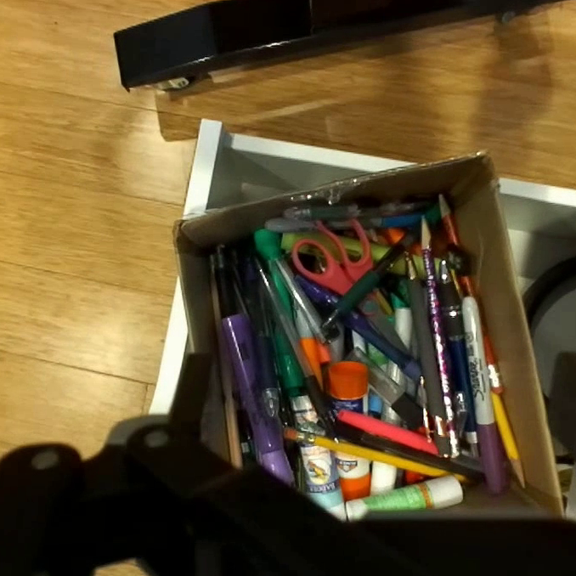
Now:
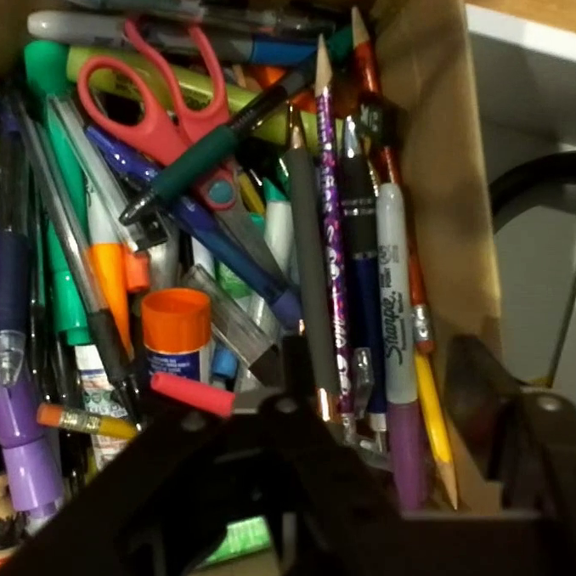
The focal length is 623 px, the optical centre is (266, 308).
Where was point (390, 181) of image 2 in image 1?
[469, 295]
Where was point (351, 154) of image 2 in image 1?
[444, 278]
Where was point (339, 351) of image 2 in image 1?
[445, 394]
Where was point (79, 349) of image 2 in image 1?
[294, 398]
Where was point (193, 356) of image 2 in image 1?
[359, 400]
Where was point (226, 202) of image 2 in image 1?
[373, 311]
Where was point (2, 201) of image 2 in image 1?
[252, 318]
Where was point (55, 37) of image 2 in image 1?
[278, 230]
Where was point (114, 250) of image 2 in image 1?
[311, 341]
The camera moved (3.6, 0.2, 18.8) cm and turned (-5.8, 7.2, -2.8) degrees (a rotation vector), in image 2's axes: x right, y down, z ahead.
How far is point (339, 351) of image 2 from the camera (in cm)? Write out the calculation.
In image 1: (445, 394)
Lens distortion: small
Corrected for the turn = (445, 394) rotated by (5.8, -7.2, 2.8) degrees = (359, 335)
Shift in x = 359 - 339 = 20 px
Pixels from centre = 359 - 266 = 93 px
Depth = (focal length * move right - pixels from centre * move ahead) / shift = (623 * 3.6 - 93 * 18.8) / 20 = (2242.8 - 1748.4) / 20 = 494.4 / 20 = 24.7 cm
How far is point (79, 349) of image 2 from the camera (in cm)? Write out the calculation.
In image 1: (294, 398)
Lens distortion: small
Corrected for the turn = (294, 398) rotated by (5.8, -7.2, 2.8) degrees = (213, 334)
Shift in x = 213 - 79 = 134 px
Pixels from centre = 213 - 266 = -53 px
Depth = (focal length * move right - pixels from centre * move ahead) / shift = (623 * 3.6 - (-53) * 18.8) / 134 = (2242.8 - (-996.4)) / 134 = 3239.2 / 134 = 24.2 cm
